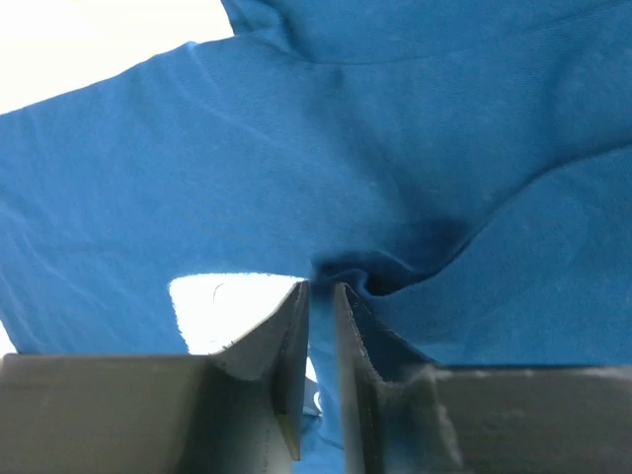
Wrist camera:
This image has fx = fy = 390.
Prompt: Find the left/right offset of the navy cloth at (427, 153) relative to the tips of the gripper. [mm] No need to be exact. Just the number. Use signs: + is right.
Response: 41

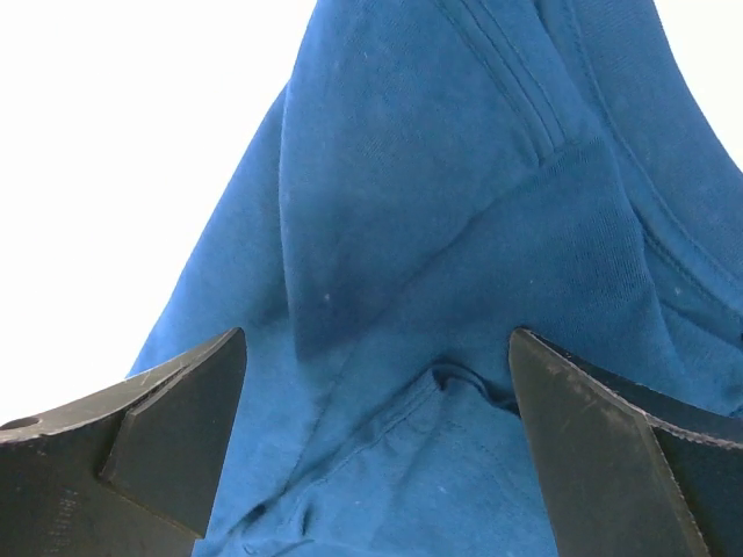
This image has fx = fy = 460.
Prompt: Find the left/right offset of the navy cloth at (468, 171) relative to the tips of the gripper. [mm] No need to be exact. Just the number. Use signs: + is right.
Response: 25

